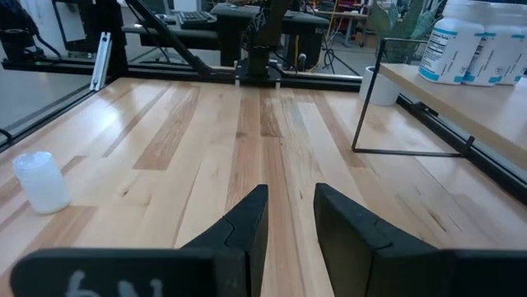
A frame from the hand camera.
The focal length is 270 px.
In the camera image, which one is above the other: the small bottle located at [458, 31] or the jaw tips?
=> the small bottle located at [458, 31]
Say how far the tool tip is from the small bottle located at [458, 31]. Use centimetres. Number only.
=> 29.4
